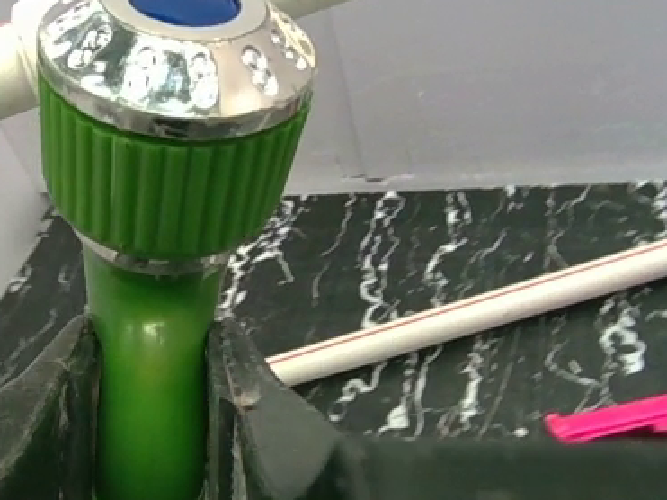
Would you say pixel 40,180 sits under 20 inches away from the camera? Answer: no
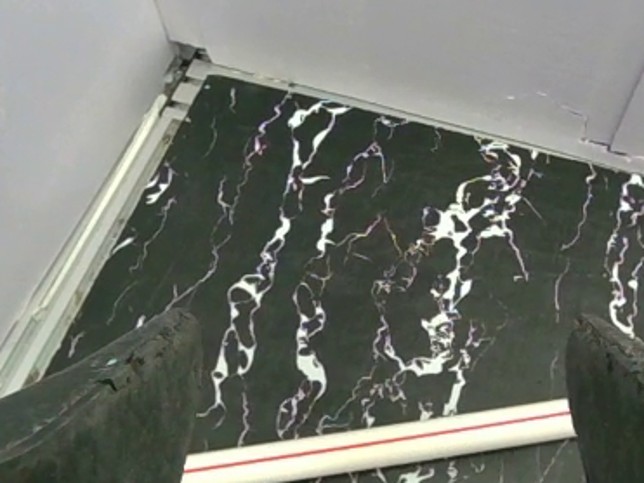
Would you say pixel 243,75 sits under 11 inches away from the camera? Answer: no
